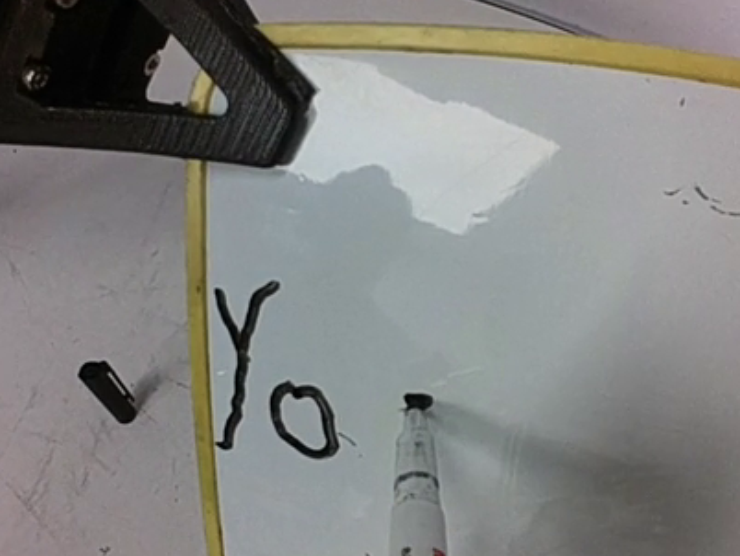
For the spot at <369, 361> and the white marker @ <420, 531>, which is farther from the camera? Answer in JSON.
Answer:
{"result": "spot at <369, 361>"}
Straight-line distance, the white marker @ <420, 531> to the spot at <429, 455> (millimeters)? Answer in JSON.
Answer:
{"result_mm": 22}
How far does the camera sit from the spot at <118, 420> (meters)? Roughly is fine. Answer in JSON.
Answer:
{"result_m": 0.30}
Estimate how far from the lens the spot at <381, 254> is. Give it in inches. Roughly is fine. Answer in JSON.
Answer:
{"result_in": 5}
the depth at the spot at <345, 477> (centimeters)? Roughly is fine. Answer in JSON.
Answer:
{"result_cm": 14}
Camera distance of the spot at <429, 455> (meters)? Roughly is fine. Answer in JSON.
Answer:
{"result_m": 0.12}
